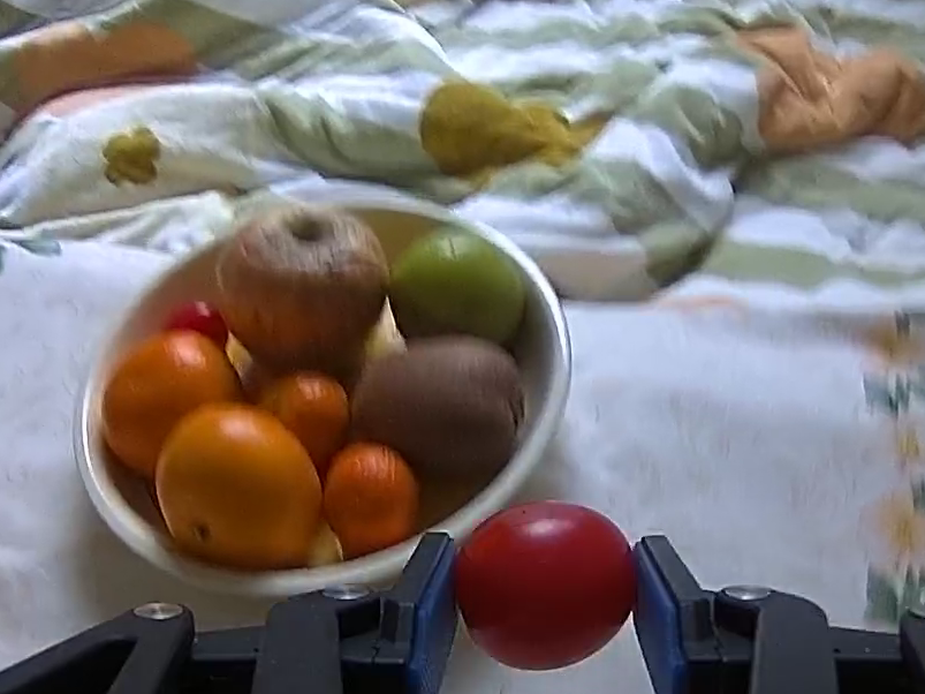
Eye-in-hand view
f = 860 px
Is the kiwi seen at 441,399 wider than what fits between fingers that open to 5 inches?
1: Yes
2: No
2
What camera-frame translation would place the kiwi seen at 441,399 exactly where the small red tomato seen at 550,571 is (left/right, up/down, forward/back)?
1: 1.4 inches to the right, 0.6 inches down, 6.6 inches back
2: 1.4 inches to the left, 0.6 inches down, 6.6 inches back
1
Starting from the small red tomato seen at 550,571, which way in the image do you go to reach the bowl seen at 543,347: up or down?
1: down
2: up
2
